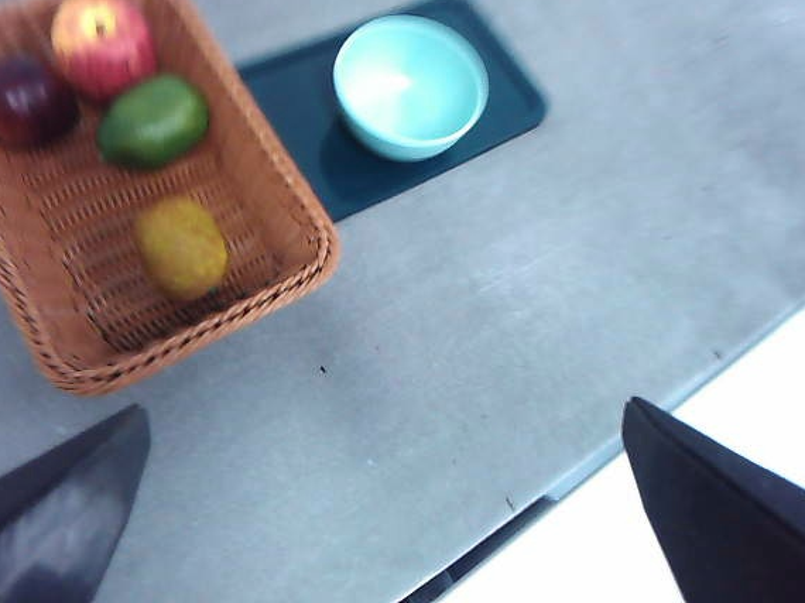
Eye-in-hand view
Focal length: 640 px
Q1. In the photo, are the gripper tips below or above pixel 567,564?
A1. The gripper tips appear above pixel 567,564 in the photo.

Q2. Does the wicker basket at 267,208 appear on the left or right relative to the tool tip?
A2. The side of the gripper that the wicker basket at 267,208 is on is the left.

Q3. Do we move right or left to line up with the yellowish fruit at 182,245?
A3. Relative to the gripper, the yellowish fruit at 182,245 is on the left.

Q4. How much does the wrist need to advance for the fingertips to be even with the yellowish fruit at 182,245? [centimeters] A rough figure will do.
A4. Along the tool axis, the yellowish fruit at 182,245 sits beyond the tool tip by 29 centimeters.

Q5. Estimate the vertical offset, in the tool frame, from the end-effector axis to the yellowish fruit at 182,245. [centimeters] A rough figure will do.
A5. The TCP, moving up or down in the gripper's own frame to center on the yellowish fruit at 182,245, needs to go 6 centimeters down.

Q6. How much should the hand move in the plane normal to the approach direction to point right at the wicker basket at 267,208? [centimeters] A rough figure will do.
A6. In the gripper's frame, pointing the fingers straight at the wicker basket at 267,208 calls for a shift of 9 centimeters to the left and 5 centimeters down.

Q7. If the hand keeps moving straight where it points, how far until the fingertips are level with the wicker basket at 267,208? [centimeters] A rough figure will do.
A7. The forward distance from the fingertips along the approach axis to the wicker basket at 267,208 is 34 centimeters.

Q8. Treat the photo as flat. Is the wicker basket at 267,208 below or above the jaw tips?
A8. The wicker basket at 267,208 appears above the jaw tips in the photo.

